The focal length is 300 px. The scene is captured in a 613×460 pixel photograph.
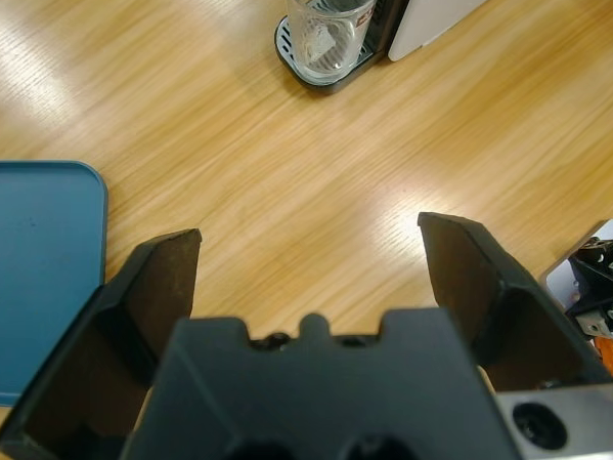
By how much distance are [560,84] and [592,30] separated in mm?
89

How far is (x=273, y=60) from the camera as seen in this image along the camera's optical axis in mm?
334

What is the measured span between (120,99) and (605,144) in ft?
1.723

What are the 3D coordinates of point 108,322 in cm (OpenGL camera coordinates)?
(-4.9, -2.3, -7.4)

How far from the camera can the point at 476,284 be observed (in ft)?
0.282

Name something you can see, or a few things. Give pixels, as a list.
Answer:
- glass cup (330,34)

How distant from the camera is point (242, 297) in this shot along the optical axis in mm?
301

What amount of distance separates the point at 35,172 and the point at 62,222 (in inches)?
2.35

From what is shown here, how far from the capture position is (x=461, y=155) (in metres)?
0.329

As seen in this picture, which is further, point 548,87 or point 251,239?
point 548,87

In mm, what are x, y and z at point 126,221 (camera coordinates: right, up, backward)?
(-180, 8, -306)

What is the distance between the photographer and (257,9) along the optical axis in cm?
34.1

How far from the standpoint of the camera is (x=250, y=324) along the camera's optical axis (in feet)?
0.976

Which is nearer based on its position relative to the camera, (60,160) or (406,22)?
(406,22)

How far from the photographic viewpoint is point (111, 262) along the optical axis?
11.81 inches

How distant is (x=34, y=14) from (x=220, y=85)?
22.3 centimetres

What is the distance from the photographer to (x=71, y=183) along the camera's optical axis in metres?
0.308

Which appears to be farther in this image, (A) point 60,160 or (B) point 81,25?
(B) point 81,25
